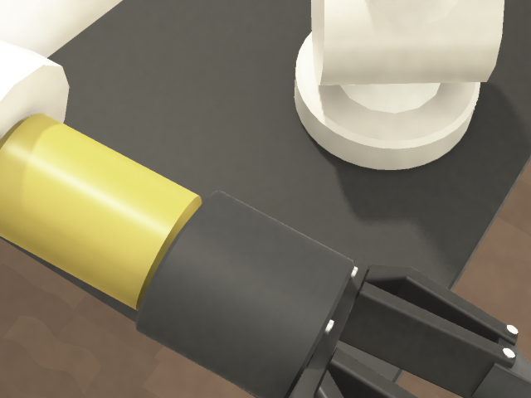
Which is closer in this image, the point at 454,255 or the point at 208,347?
the point at 208,347

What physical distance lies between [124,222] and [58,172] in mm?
28

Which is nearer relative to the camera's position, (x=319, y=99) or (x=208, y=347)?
(x=208, y=347)

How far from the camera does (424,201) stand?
2.174 ft

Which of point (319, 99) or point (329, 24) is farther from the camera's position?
point (319, 99)

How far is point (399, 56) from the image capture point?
1.939ft

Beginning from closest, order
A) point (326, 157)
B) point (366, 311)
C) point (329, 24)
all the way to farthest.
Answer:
1. point (366, 311)
2. point (329, 24)
3. point (326, 157)

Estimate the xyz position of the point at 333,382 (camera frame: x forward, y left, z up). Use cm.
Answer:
(28.0, -2.0, -5.5)

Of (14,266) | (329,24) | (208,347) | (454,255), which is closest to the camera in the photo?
(208,347)

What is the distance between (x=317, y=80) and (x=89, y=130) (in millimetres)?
178

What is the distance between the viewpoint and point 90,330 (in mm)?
1617

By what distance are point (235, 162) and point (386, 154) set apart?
0.110m

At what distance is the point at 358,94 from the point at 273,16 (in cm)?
13.5

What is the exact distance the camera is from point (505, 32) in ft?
2.448

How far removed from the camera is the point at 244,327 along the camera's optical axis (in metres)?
0.287

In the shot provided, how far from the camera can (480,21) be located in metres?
0.579

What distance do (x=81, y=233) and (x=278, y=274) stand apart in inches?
2.56

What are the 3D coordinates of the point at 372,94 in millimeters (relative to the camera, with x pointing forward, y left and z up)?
(646, -74, 73)

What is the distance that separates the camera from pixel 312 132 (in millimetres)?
681

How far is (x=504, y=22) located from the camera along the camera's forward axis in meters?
0.752

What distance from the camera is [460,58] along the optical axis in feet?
1.948

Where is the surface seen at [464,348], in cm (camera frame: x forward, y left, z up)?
(32.4, -6.9, -5.2)

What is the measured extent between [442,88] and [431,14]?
110 millimetres
